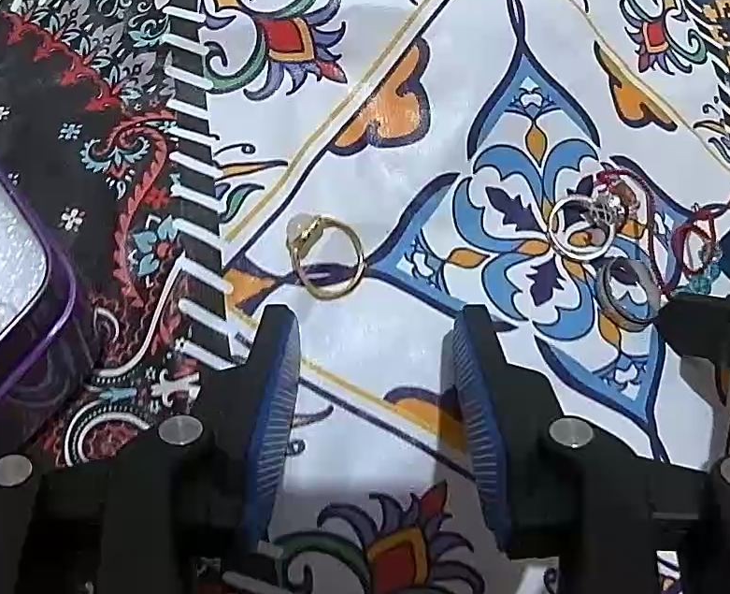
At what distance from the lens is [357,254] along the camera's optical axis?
0.460 feet

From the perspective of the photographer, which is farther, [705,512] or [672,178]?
[672,178]

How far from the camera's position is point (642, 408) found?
137 mm

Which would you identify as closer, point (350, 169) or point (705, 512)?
point (705, 512)

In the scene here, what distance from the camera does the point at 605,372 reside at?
14.0 cm

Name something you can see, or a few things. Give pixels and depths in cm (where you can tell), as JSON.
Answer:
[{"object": "gold ring", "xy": [328, 253]}, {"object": "heart-shaped purple tin", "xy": [55, 325], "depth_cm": 9.4}]

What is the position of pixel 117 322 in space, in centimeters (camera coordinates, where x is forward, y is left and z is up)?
(12.2, 5.6, -0.8)

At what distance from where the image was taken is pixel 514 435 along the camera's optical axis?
0.086 meters

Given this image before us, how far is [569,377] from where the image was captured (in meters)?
0.137

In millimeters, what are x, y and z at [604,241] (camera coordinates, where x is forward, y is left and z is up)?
(161, -71, 14)

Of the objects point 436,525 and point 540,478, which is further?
point 436,525

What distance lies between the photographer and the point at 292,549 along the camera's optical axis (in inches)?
4.34

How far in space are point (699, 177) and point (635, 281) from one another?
5.7cm

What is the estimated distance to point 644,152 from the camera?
0.172 metres

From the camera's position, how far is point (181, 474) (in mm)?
77

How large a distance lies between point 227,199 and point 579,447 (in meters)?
0.099

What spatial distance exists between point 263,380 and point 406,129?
0.086 meters

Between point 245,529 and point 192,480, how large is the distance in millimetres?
11
